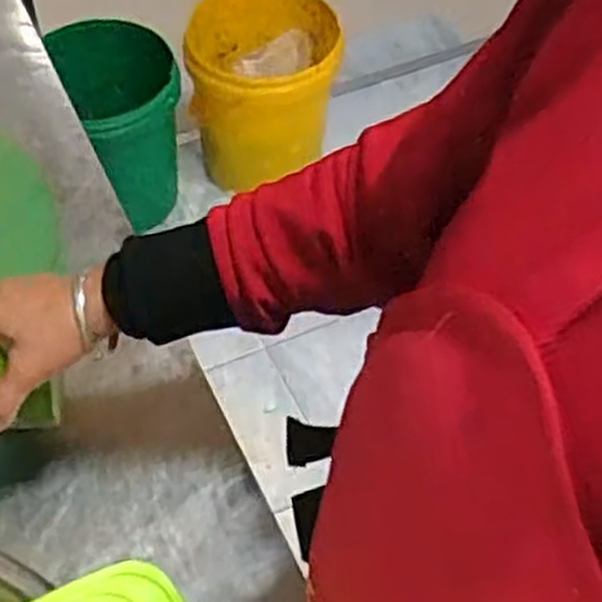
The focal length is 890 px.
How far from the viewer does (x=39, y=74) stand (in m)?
0.910

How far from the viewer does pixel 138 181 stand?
5.138ft

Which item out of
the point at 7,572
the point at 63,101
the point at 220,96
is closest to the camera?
the point at 7,572

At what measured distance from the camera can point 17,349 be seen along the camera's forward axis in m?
0.533

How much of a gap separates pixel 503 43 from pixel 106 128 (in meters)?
1.204

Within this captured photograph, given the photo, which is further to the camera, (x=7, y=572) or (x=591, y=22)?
(x=7, y=572)

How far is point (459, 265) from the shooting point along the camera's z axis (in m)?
0.269

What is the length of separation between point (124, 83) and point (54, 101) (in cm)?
68.4

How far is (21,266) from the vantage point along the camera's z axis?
2.473 feet

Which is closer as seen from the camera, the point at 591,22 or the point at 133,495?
the point at 591,22

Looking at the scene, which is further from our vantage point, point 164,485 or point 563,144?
point 164,485

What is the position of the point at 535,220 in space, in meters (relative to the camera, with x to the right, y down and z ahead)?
(0.064, -0.023, 0.251)

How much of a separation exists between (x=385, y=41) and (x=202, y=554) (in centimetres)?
168.9

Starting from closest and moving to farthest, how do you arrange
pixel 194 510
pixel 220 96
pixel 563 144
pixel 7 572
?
1. pixel 563 144
2. pixel 7 572
3. pixel 194 510
4. pixel 220 96

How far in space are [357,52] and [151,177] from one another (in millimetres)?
732

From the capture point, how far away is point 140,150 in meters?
1.540

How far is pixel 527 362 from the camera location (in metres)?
0.236

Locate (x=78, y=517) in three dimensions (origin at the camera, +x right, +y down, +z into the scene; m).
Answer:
(-0.161, 0.155, 0.630)

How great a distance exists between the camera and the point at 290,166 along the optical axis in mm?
1707

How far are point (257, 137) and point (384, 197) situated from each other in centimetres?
121.2

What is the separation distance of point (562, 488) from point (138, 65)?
57.86 inches

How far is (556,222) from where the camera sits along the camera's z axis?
0.803 feet

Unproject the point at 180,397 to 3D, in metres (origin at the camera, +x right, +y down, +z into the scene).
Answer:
(-0.096, 0.075, 0.695)
